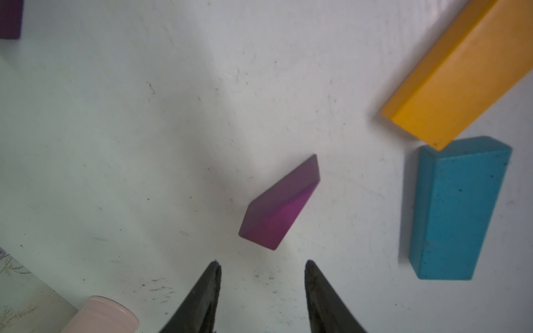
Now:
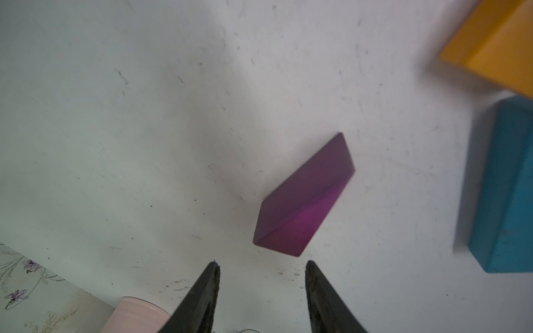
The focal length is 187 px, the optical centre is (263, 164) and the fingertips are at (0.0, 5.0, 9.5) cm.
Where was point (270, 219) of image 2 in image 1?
[255, 216]
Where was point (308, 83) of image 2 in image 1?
[294, 115]
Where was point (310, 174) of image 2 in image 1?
[290, 182]
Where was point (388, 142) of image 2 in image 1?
[348, 165]
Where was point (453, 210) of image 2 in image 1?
[396, 226]
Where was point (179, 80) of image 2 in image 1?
[197, 98]
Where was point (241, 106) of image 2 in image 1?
[243, 124]
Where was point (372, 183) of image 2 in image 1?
[337, 197]
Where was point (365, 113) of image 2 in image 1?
[333, 143]
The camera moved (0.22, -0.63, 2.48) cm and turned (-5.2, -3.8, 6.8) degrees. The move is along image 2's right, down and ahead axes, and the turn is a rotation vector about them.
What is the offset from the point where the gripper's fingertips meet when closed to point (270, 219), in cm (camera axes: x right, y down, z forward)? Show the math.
Same point in image 1: (255, 216)
Lens distortion: small
Without the rotation = (255, 216) rotated by (5.2, 3.8, -6.8) degrees = (273, 198)
Disparity in y = 198 − 219 = -21 px
Pixels from centre = 198 − 164 = 34 px
Depth = (focal length × move down − pixels from centre × move ahead) ÷ disparity = (187 × (-0.63) − 34 × 2.48) ÷ (-21) = (-117.81 − 84.32) ÷ (-21) = -202.13 ÷ (-21) = 9.6 cm
Right of the camera = (x − centre x) × depth ÷ focal length = (270 − 263) × 9.6 ÷ 187 = 0.4 cm
Down from the camera = (y − centre y) × depth ÷ focal length = (219 − 164) × 9.6 ÷ 187 = 2.8 cm
From the fingertips = (right, down, depth) − fingertips = (0.4, 2.8, 9.6) − (0.0, 5.0, 9.5) = (0.4, -2.2, 0.1) cm
Would closing now pinch that exact spot? no
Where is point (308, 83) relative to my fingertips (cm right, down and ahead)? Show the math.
Same point in image 1: (294, 115)
Lens distortion: small
Without the rotation = (294, 115) rotated by (5.2, 3.8, -6.8) degrees = (301, 91)
Disparity in y = 91 − 83 = 8 px, too small to triangulate
Depth ≈ 7.8 cm
Right of the camera ≈ 1.9 cm
Down from the camera ≈ -3.1 cm
From the fingertips = (right, down, depth) − fingertips = (1.9, -3.1, 7.8) − (0.0, 5.0, 9.5) = (1.9, -8.1, -1.7) cm
Would closing now pinch that exact spot? no
